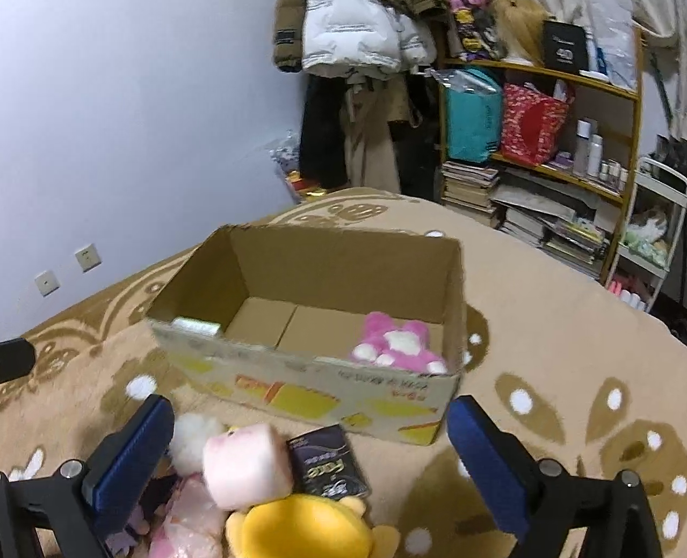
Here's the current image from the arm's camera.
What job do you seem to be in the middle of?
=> I seem to be moving toys and other small items between the pile and the cardboard box.
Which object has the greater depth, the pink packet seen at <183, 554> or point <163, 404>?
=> the pink packet seen at <183, 554>
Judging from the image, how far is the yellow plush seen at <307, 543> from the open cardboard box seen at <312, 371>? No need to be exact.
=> roughly 5 in
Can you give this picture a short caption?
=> Robot gripper by a carton and soft toys on a bed
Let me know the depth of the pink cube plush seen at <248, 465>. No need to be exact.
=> roughly 7 in
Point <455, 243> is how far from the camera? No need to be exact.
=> roughly 11 in
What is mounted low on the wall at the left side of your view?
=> Two square wall plates, likely outlets
